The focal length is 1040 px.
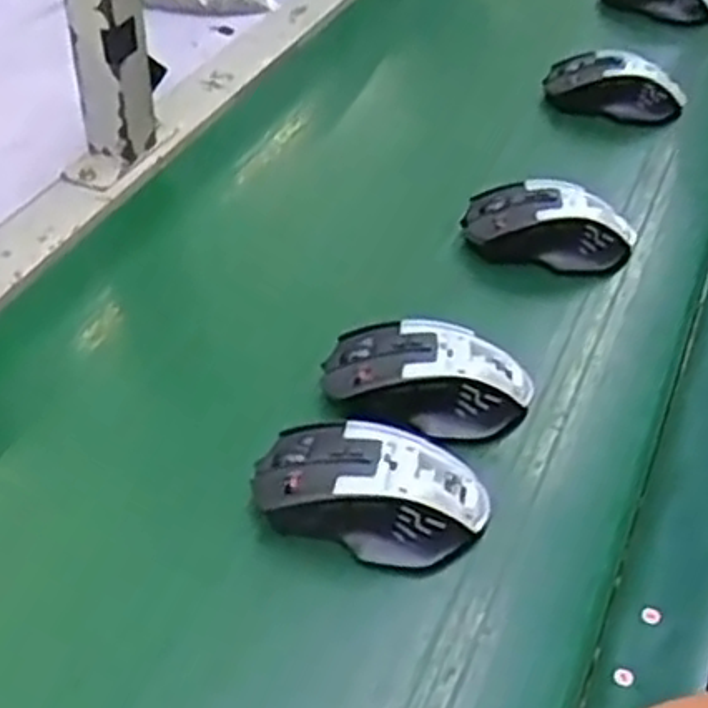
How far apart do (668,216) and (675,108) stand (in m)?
0.162

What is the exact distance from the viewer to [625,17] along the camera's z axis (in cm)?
100.3

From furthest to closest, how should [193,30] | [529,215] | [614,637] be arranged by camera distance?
[193,30] → [529,215] → [614,637]

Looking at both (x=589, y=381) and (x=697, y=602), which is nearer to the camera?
(x=697, y=602)

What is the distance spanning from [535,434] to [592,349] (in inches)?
3.43

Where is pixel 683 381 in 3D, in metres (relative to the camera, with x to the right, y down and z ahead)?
(0.196, 0.016, 0.609)

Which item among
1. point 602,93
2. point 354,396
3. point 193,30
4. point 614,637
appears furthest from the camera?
point 193,30

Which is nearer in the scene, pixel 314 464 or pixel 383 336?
pixel 314 464

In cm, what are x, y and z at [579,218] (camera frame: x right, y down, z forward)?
(14.9, -8.9, 68.0)

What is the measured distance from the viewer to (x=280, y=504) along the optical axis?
1.670 ft

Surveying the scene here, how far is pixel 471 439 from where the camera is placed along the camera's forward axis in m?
0.569

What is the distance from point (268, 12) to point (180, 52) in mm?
99

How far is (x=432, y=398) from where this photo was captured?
1.852 feet

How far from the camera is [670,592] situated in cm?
49.7

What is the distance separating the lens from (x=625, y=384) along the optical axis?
61.8 cm

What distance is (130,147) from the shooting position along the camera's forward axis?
0.760 meters

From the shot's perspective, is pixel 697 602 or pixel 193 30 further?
pixel 193 30

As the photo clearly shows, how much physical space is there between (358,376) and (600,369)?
0.509ft

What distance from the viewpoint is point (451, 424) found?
570 millimetres

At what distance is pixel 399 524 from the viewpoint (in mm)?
502

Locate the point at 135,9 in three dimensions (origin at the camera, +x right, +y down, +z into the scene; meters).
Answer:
(-0.144, -0.228, 0.691)

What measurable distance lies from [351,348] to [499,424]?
0.307 feet

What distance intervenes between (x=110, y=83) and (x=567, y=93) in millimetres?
368
